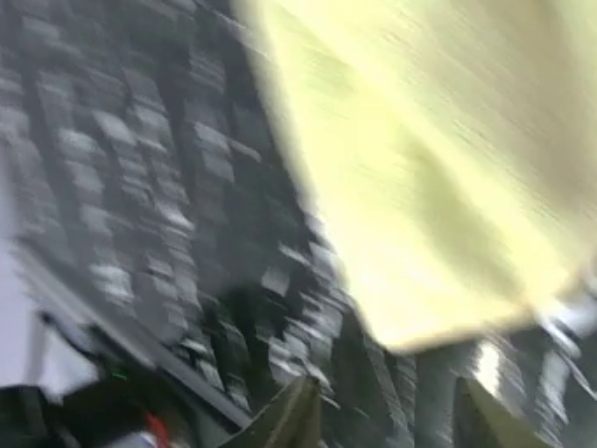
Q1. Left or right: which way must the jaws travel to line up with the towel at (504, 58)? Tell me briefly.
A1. Right, I think.

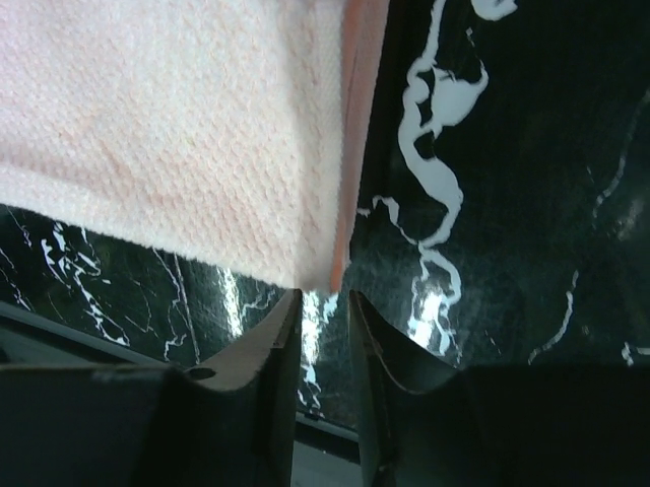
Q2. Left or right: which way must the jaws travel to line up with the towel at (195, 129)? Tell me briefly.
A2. Left, I think.

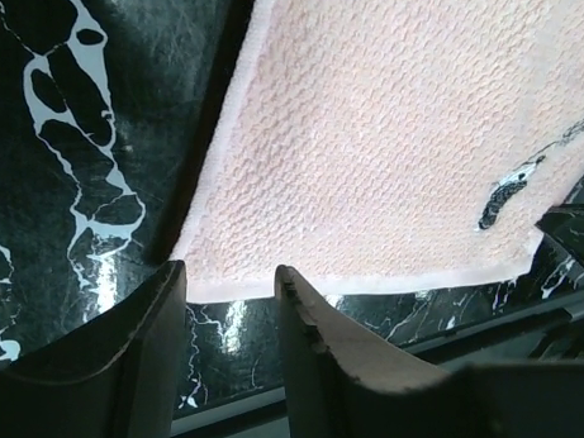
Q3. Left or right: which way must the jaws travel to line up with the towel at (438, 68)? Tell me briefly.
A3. Right, I think.

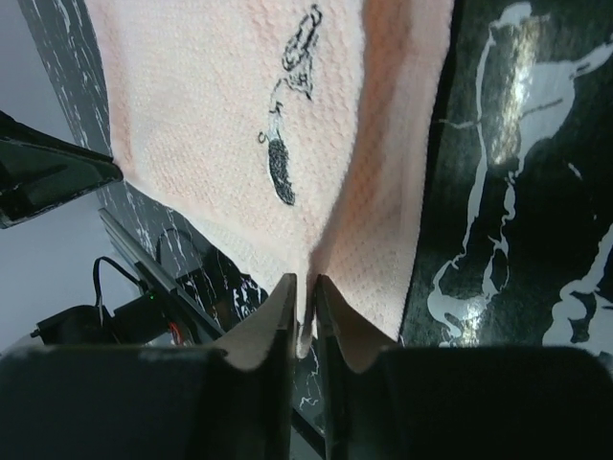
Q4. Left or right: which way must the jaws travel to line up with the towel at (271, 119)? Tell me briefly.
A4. Left, I think.

